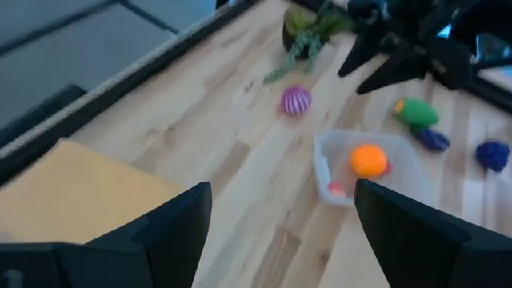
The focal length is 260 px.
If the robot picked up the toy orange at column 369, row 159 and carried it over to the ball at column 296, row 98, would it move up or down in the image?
up
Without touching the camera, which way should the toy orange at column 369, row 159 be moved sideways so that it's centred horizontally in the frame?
left
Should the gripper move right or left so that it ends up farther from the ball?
left
